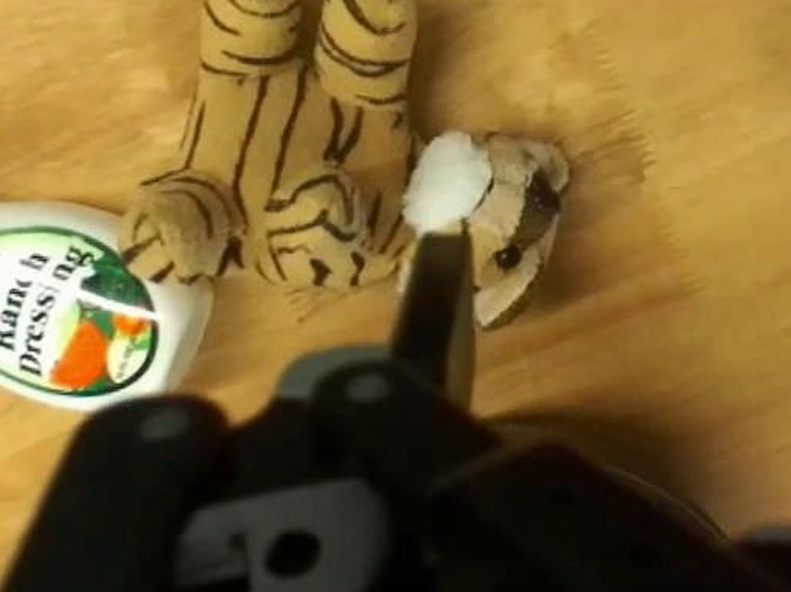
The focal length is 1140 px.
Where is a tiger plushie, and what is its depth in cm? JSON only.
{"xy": [289, 201], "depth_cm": 30.0}
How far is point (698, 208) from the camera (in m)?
0.39
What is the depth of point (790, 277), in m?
0.40
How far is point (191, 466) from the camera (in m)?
0.10
